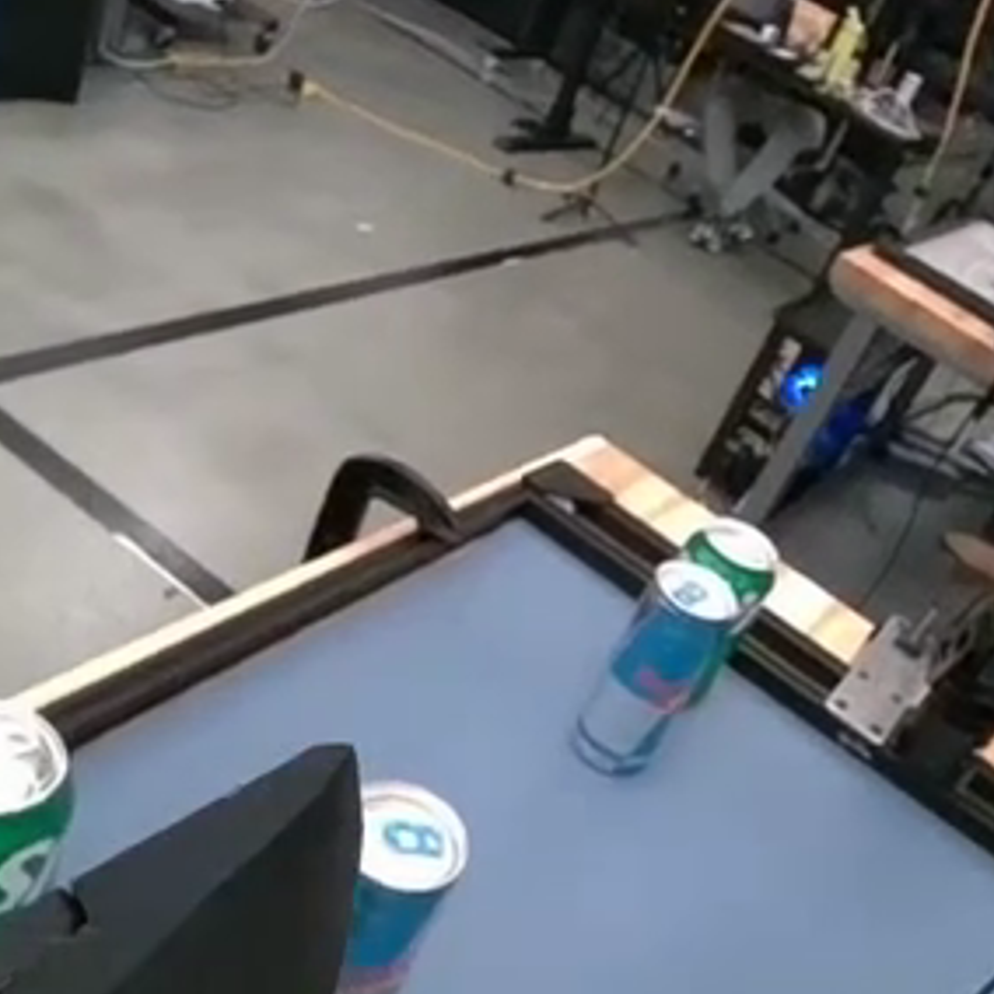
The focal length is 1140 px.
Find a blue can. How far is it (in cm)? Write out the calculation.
Location: (673, 645)
Edge pixels: (608, 770), (712, 572)
Apparent size = sqrt((712 - 608)**2 + (770 - 572)**2) = 224 px
Physical size ~ 14.2 cm
Depth = focal length * physical size / apparent size = 1140 * 14.2 / 224 = 72.3 cm
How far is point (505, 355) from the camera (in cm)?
288.2
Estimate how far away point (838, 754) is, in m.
0.816
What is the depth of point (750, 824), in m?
0.725
